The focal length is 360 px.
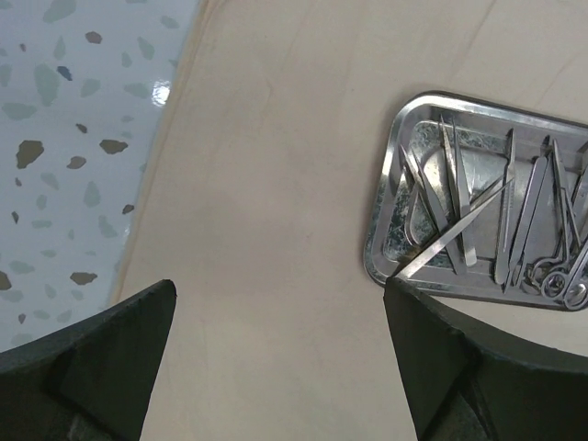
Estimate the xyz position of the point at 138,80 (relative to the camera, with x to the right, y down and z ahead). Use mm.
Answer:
(-116, -102, 254)

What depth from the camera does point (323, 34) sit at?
26.3 cm

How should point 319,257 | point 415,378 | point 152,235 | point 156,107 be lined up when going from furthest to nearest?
1. point 319,257
2. point 152,235
3. point 156,107
4. point 415,378

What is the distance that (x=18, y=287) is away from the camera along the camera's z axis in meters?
0.28

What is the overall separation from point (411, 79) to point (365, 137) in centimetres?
5.7

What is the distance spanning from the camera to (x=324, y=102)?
274mm

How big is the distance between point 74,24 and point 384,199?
25.8cm

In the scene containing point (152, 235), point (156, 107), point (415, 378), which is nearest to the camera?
point (415, 378)

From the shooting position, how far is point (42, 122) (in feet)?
0.83

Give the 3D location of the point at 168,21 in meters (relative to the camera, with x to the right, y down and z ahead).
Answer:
(-0.092, -0.141, 0.248)

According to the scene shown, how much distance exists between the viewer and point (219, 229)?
286mm

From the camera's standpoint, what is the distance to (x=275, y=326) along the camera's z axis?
12.30 inches

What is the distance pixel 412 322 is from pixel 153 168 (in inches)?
8.87

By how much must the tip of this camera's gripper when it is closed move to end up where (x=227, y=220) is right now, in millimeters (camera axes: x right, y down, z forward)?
(-50, -27, 137)

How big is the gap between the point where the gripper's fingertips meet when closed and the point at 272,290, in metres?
0.16

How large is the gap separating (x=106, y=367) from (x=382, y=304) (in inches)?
10.35

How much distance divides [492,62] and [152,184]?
28.3cm

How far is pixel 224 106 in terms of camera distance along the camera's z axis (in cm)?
26.5

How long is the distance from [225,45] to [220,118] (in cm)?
5.1

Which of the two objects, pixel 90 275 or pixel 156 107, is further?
pixel 90 275

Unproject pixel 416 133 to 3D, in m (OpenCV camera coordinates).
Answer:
(0.094, -0.072, 0.288)

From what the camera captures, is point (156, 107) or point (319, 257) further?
point (319, 257)

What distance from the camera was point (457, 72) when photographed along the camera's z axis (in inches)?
11.00

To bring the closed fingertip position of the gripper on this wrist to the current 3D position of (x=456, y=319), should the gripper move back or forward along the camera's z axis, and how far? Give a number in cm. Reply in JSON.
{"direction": "back", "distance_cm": 5.1}

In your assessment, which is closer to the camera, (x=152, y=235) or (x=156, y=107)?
(x=156, y=107)

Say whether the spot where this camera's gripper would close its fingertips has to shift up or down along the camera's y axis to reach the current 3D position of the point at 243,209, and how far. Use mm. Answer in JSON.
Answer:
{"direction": "up", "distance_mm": 35}

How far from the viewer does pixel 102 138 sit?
25.9 cm
